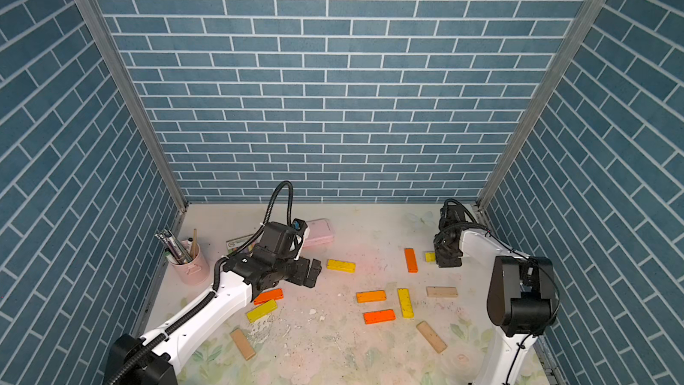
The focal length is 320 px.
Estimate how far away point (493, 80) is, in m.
0.91
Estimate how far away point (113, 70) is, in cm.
85.1
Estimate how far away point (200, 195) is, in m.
1.25
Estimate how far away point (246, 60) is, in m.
0.86
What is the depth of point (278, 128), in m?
1.02
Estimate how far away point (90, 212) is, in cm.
77.0
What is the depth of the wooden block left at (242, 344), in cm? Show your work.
Edge pixels: (234, 330), (251, 358)
Real span ≈ 9.4 cm
Span in the image = √((251 − 234)² + (358 − 330)²) = 33 px
Distance from the camera = focal length × real span ÷ span in the image = 320 × 9.4 ÷ 33 = 91.2 cm
